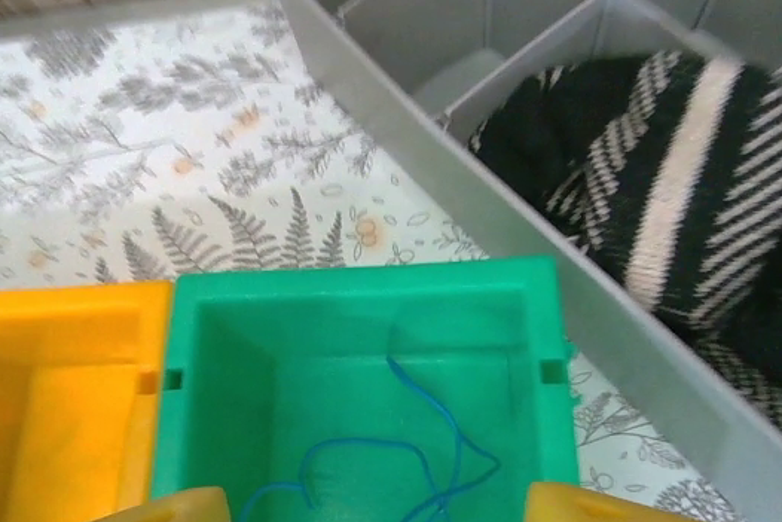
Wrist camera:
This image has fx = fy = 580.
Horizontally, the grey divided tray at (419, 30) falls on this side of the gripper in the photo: right
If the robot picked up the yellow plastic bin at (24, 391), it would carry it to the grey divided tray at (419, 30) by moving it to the right in the frame.
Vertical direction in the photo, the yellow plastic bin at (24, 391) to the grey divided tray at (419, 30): up.
